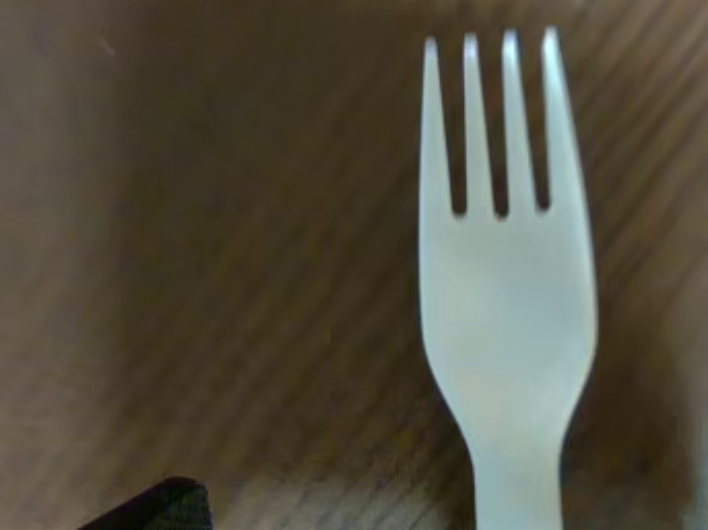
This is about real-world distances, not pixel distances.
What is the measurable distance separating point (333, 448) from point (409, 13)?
0.069 metres

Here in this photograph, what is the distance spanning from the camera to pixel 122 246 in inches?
4.54

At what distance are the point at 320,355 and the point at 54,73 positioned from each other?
63mm

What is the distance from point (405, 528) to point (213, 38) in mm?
83

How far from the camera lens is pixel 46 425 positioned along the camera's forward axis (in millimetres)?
120

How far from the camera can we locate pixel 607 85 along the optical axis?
0.096 metres

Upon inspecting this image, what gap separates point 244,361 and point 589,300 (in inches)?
2.17

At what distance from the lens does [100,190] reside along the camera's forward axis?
116 millimetres

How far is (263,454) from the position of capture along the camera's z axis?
0.111m

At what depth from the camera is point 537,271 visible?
0.308ft

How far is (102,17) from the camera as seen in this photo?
0.115 meters

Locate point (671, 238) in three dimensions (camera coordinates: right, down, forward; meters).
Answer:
(0.047, -0.004, 0.094)

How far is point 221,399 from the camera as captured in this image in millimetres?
112

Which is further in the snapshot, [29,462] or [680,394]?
[29,462]

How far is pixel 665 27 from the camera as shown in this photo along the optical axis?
9.4cm

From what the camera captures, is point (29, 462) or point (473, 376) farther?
point (29, 462)

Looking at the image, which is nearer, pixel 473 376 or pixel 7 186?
pixel 473 376

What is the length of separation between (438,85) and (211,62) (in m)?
0.036

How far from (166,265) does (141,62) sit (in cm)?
3.2

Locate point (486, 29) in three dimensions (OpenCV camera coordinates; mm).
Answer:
(20, -35, 100)

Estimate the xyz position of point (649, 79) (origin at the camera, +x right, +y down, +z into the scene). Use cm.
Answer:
(4.4, -2.8, 9.5)
